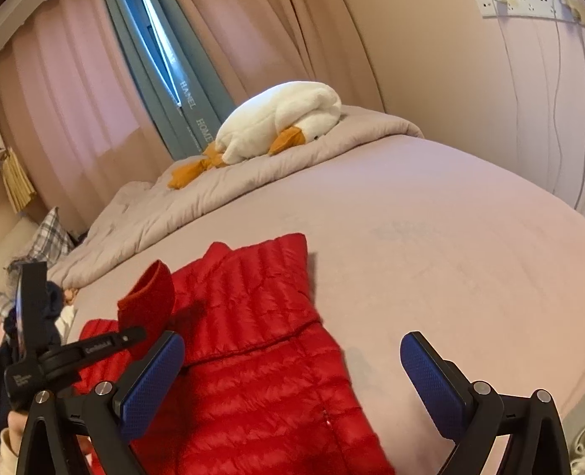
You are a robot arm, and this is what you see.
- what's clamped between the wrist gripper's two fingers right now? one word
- Nothing
- How much greater is the camera distance to the spot at [175, 108] than to the lifted cuff at [151, 298]?
- 938mm
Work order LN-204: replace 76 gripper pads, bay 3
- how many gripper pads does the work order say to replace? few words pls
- 76 gripper pads
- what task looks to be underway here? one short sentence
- A robot seems to be folding or arranging a red puffer jacket on a bed.
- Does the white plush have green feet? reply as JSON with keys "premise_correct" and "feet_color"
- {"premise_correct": false, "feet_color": "orange"}
- Based on this photo, what's the distance between the spot at [175, 108] and the jacket at [262, 382]?
- 1424mm
- Let me know the depth of the jacket at [262, 382].
- 237mm
